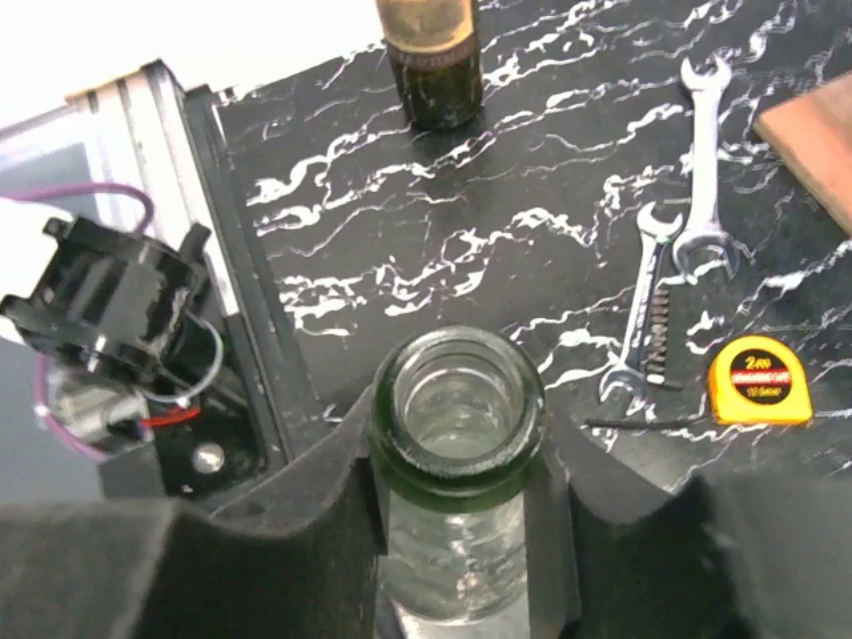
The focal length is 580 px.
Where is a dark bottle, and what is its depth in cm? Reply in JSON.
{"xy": [431, 60], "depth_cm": 42.5}
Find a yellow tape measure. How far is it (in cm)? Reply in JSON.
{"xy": [758, 380], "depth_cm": 37.2}
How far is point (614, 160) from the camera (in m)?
0.475
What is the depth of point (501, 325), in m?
0.423
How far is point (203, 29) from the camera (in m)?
0.545
